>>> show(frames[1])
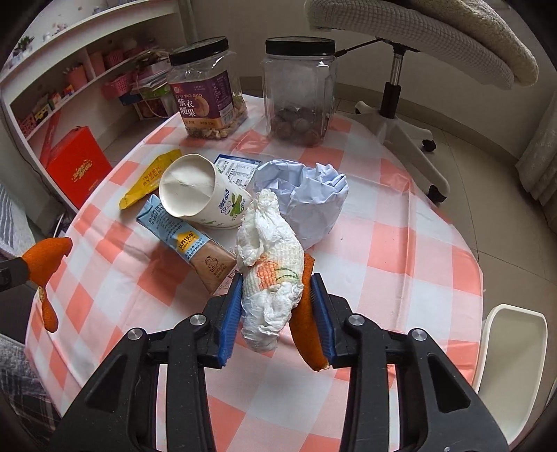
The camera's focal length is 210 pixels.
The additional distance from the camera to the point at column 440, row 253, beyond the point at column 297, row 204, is 0.027 meters.
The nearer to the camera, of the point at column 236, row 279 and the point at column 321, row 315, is the point at column 321, row 315.
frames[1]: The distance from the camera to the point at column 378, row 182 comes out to 0.250 meters.
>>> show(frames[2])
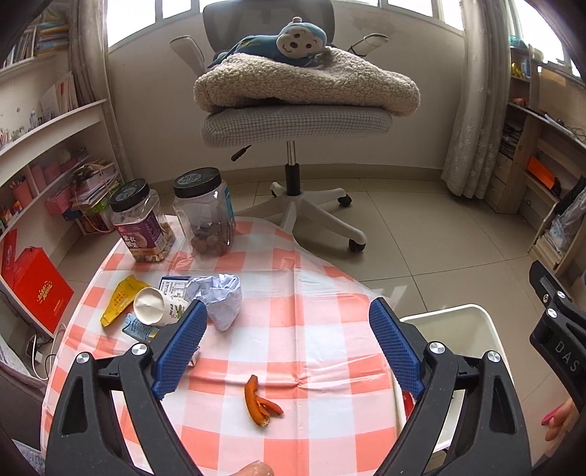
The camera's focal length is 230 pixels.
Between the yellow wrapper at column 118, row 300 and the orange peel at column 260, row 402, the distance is 0.341 meters.
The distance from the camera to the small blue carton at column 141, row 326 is 0.257 meters.
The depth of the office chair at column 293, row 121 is 0.398 meters.
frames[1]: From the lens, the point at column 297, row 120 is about 0.284 meters away.
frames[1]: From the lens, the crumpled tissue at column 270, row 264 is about 0.106 meters away.
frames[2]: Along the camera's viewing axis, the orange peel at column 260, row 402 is 0.219 meters out.
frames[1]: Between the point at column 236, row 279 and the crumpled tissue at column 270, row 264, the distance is 0.020 meters.
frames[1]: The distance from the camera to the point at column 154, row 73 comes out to 0.737 meters.
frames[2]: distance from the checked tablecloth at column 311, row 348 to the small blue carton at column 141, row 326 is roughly 0.246 meters
